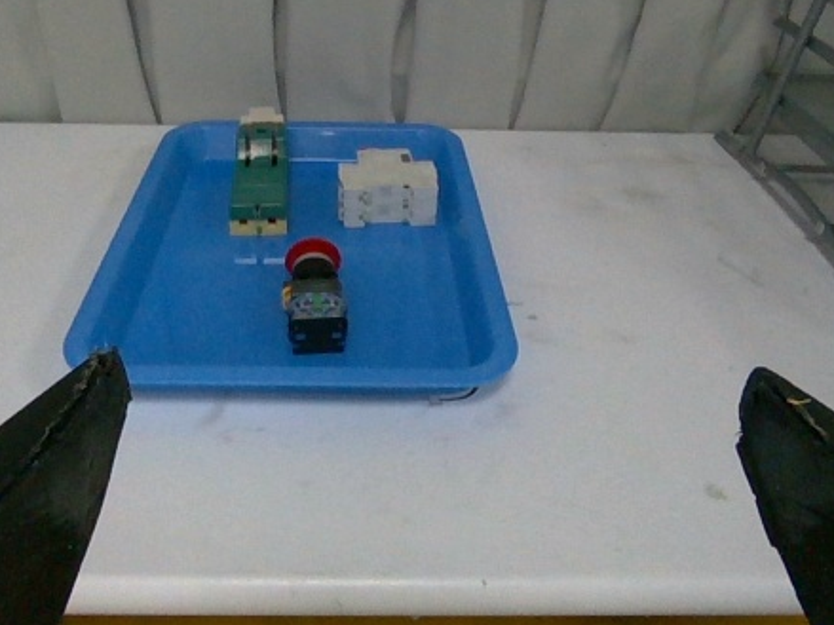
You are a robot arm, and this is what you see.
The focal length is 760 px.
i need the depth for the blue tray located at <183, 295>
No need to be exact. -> About 53 cm.
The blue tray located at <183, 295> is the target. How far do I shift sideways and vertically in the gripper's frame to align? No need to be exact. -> 13 cm to the left and 25 cm down.
